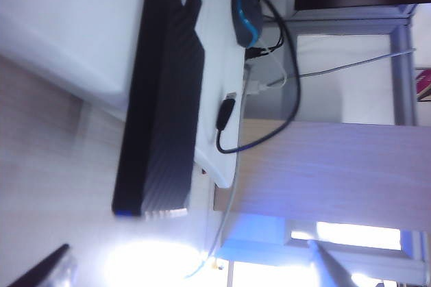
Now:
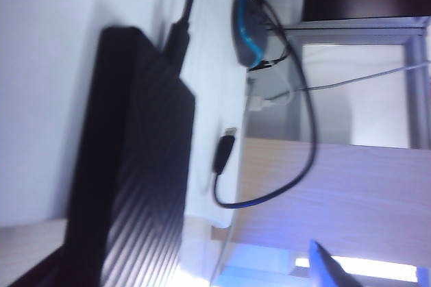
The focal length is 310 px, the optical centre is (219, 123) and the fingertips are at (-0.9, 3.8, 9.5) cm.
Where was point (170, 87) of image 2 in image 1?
[189, 33]
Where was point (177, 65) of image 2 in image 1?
[192, 19]
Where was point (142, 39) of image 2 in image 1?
out of view
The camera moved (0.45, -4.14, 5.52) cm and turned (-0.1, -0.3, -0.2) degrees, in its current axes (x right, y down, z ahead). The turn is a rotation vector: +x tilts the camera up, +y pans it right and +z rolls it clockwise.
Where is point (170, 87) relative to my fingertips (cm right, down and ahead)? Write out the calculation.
Same point in image 1: (189, 33)
Lens distortion: small
With the camera's turn undone = (189, 33) rotated by (0.1, 0.3, 0.2) degrees = (191, 32)
Disparity in y = 32 - 87 = -55 px
Pixels from centre = 32 - 123 = -91 px
Depth = (focal length · move down - pixels from centre · move ahead) / disparity = (310 · (-4.14) - (-91) · 5.52) / (-55) = (-1283.4 - (-502.32)) / (-55) = -781.08 / (-55) = 14.2 cm
Right of the camera = (x - centre x) · depth / focal length = (170 - 219) · 14.2 / 310 = -2.2 cm
Down from the camera = (y - centre y) · depth / focal length = (87 - 123) · 14.2 / 310 = -1.6 cm
From the fingertips = (right, down, depth) - fingertips = (-2.2, -1.6, 14.2) - (-0.9, 3.8, 9.5) = (-1.3, -5.4, 4.7) cm
If I closed now, would that point be between the fingertips? no
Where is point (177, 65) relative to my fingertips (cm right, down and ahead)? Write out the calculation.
Same point in image 1: (192, 19)
Lens distortion: small
With the camera's turn undone = (192, 19) rotated by (0.1, 0.3, 0.2) degrees = (194, 18)
Disparity in y = 18 - 65 = -47 px
Pixels from centre = 18 - 123 = -105 px
Depth = (focal length · move down - pixels from centre · move ahead) / disparity = (310 · (-4.14) - (-105) · 5.52) / (-47) = (-1283.4 - (-579.6)) / (-47) = -703.8 / (-47) = 15.0 cm
Right of the camera = (x - centre x) · depth / focal length = (177 - 219) · 15.0 / 310 = -2.0 cm
Down from the camera = (y - centre y) · depth / focal length = (65 - 123) · 15.0 / 310 = -2.8 cm
From the fingertips = (right, down, depth) - fingertips = (-2.0, -2.8, 15.0) - (-0.9, 3.8, 9.5) = (-1.1, -6.6, 5.5) cm
If I closed now, would that point be between the fingertips? no
